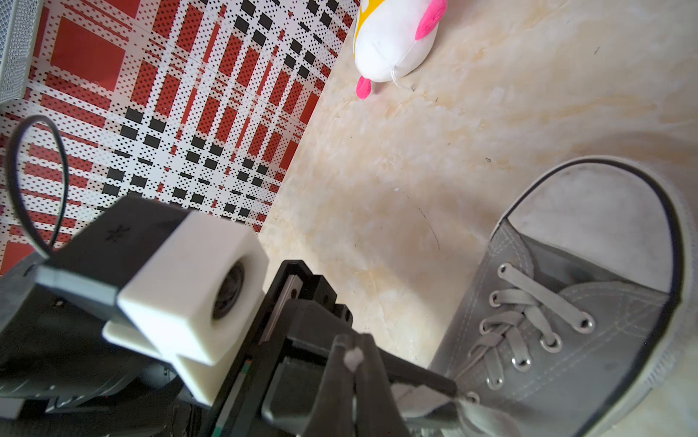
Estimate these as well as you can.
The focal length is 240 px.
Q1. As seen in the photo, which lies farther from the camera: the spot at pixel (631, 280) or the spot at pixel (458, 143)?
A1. The spot at pixel (458, 143).

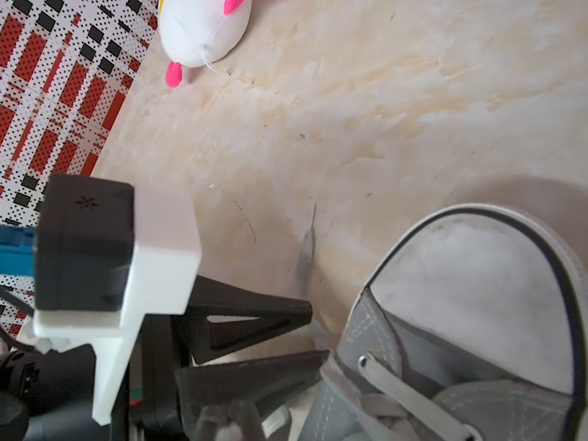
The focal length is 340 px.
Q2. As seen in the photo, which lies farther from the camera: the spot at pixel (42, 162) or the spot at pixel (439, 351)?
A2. The spot at pixel (42, 162).

